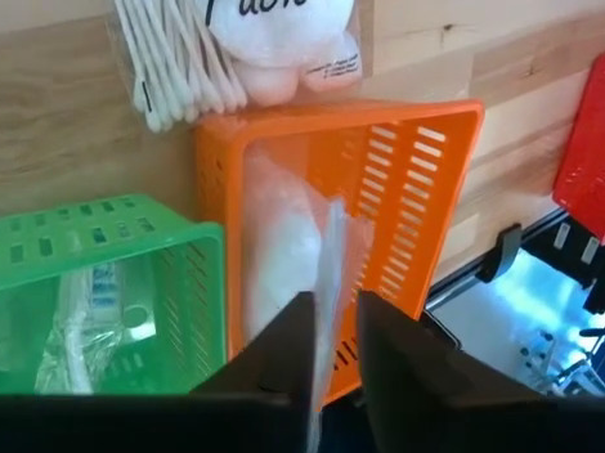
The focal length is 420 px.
Operator: Suppose the lens faces north horizontally: is the wrapped toothbrush at (x=95, y=309) more to the west or east of the image centre? Answer in JSON.
Robot: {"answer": "west"}
Operator: If a printed copy of the photo were rotated by 180 degrees once, where would the wrapped toothbrush at (x=95, y=309) be, right or left? Answer in JSON.
Robot: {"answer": "right"}
